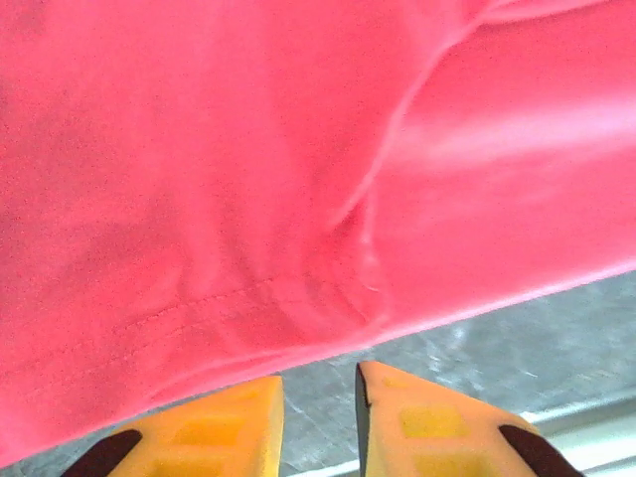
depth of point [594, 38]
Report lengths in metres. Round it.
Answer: It's about 0.11 m away.
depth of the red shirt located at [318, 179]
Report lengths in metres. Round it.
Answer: It's about 0.11 m away.
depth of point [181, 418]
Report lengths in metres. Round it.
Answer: It's about 0.07 m away.
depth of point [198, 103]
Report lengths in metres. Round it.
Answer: It's about 0.10 m away.
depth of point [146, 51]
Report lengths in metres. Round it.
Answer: It's about 0.09 m away.
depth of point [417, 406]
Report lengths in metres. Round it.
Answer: It's about 0.07 m away.
